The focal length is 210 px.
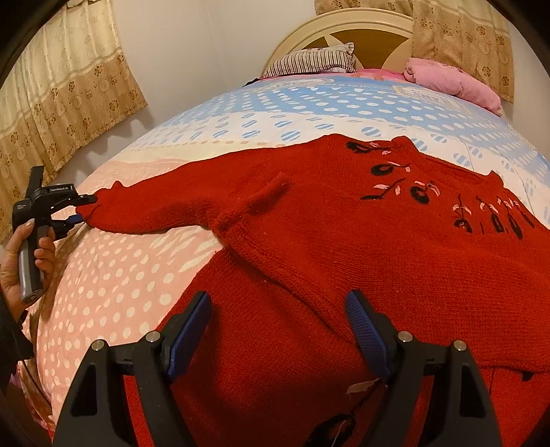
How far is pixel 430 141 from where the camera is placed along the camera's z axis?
0.224 m

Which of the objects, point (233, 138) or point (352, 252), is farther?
point (233, 138)

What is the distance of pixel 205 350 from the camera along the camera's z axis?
99 mm

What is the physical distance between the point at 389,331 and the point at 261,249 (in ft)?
0.282

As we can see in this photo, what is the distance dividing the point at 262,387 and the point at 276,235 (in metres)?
0.092

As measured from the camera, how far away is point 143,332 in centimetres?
11.5

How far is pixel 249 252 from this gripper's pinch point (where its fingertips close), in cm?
3.2

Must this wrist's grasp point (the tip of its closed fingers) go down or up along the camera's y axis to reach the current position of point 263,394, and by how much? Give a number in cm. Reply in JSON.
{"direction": "down", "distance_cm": 4.0}

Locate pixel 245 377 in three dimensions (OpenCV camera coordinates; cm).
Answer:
(-1.5, 7.0, 8.7)

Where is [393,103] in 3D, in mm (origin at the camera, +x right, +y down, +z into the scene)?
(283, -322, 371)

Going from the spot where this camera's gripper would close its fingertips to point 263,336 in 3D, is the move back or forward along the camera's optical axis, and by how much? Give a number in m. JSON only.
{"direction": "back", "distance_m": 0.028}

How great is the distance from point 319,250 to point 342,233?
0.019 metres

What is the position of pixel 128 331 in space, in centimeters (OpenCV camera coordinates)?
(-11.1, 7.1, 11.7)

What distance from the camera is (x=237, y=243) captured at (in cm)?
13.5

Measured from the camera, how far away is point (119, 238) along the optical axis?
0.202 metres

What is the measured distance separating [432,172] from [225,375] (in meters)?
0.254

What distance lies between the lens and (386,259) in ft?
0.368

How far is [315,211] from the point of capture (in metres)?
0.147

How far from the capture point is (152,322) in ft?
0.392

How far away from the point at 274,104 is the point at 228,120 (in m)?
0.137

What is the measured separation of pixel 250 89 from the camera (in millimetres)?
809

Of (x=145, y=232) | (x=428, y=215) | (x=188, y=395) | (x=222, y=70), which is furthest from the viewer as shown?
(x=222, y=70)

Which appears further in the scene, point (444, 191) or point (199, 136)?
point (199, 136)

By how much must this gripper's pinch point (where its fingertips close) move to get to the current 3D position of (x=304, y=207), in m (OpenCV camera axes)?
(0.019, -0.058, 0.022)

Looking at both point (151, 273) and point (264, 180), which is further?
point (264, 180)

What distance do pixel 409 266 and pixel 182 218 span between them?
0.190 meters

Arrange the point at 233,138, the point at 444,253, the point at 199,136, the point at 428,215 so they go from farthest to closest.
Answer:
1. the point at 199,136
2. the point at 233,138
3. the point at 428,215
4. the point at 444,253
